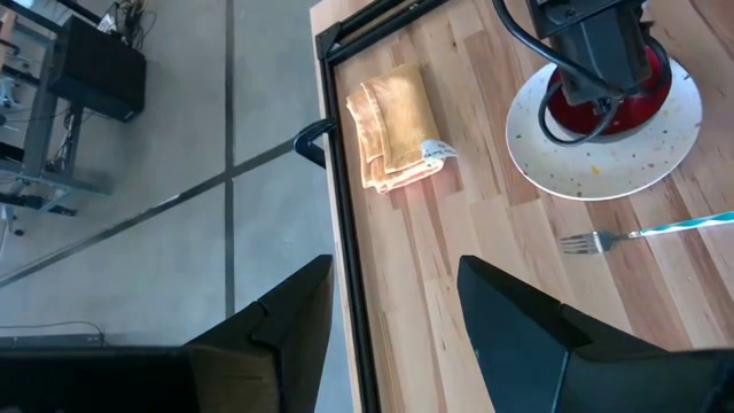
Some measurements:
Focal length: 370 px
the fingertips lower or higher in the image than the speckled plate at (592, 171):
lower
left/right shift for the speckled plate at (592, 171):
25.7 centimetres right
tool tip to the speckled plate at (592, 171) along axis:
33.9 centimetres
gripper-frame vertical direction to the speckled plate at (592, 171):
down
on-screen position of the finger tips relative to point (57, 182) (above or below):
below
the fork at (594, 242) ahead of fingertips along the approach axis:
29.2 centimetres
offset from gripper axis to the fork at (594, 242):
24.9 centimetres right, 12.6 centimetres down
